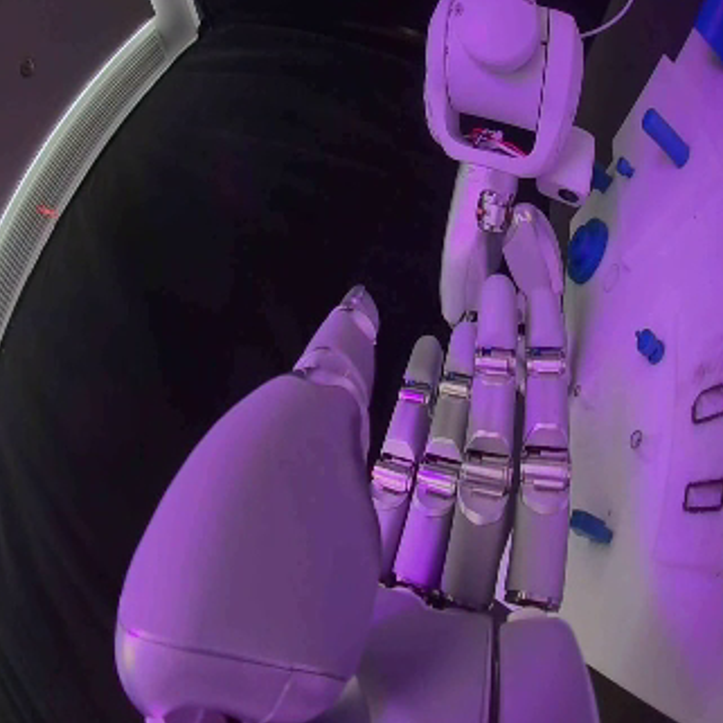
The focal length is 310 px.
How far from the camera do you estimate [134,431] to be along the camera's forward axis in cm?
57.7

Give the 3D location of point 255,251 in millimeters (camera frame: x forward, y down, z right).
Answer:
(689, -214, -246)

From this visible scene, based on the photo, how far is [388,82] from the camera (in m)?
0.85

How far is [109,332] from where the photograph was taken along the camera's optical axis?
2.076 feet

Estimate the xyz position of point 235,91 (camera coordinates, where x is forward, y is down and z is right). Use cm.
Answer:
(84.6, -74.8, -40.2)

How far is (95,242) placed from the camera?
2.309 ft

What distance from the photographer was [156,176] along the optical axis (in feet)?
2.49

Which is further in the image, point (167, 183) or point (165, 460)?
point (167, 183)

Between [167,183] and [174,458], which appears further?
[167,183]

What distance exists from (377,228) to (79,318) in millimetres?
845

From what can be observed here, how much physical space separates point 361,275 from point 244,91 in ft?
2.32

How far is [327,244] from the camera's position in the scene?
2.292ft

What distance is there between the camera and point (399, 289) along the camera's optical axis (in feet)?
2.24

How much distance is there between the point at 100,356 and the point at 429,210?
895 mm

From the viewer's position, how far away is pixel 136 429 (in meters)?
0.58

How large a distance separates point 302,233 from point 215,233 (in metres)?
0.23

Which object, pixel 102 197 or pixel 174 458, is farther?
pixel 102 197

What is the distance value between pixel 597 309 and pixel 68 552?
1.08 metres

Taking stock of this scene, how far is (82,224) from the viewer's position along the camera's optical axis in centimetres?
72.4

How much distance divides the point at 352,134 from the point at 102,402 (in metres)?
0.88

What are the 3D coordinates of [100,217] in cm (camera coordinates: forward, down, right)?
(72.8, -40.2, -82.2)
